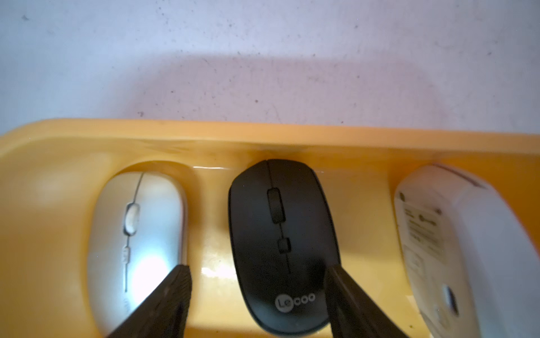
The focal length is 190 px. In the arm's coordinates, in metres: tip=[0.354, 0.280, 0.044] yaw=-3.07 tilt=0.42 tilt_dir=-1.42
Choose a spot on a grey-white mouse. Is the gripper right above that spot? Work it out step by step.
Grey-white mouse: pixel (137, 234)
Where the gripper would land: (263, 276)
Error right in the image: about -0.073 m
Error up in the image: about 0.014 m
Image right, in the arm's axes = (cos(yaw), sin(yaw)) = (cos(-3.07), sin(-3.07)) = (-0.997, -0.072)
Image up, in the arm's axes = (-sin(yaw), cos(yaw)) = (0.072, -0.997)
Move = error right * image right + error up * image up = -0.073 * (-0.997, -0.072) + 0.014 * (0.072, -0.997) = (0.074, -0.009) m
Goal = tip + move = (0.354, 0.280) + (0.074, -0.009) = (0.428, 0.271) m
Distance to move = sqrt(0.074^2 + (-0.009)^2) = 0.075 m
Lined up (within 0.02 m)? 0.075 >= 0.02, so no
